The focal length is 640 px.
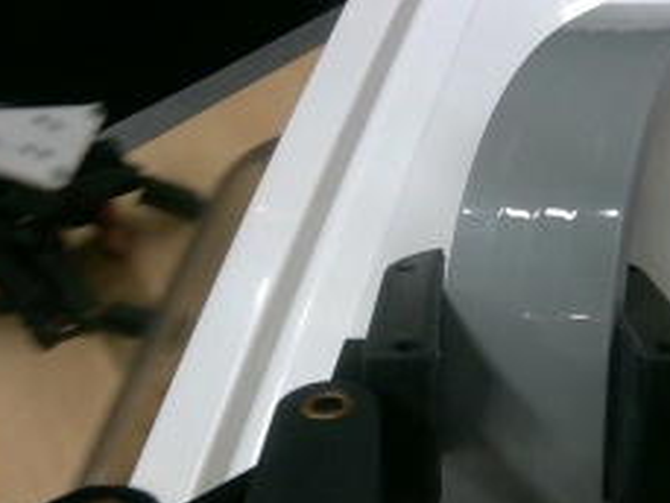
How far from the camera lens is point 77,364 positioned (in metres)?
0.41

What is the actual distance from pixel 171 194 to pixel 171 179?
52 millimetres

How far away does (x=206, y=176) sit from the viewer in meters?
0.48

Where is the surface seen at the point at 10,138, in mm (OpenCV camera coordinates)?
(-153, -54, 338)

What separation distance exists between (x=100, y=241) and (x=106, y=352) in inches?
3.31

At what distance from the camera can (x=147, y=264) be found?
0.45 meters

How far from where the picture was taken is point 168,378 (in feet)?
1.25

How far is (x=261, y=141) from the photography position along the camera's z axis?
0.49 metres

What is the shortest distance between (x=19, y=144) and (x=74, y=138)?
0.02 metres

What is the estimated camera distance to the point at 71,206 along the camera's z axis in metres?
0.41

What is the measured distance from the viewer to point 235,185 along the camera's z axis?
0.47 metres

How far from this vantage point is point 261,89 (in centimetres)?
53.3

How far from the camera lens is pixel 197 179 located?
0.48 metres

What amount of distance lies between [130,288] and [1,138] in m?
0.13

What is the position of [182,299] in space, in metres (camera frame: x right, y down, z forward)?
(-0.092, 0.031, 0.418)

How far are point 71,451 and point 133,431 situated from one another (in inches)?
1.43

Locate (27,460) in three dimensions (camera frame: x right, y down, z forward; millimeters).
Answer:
(-166, 116, 379)
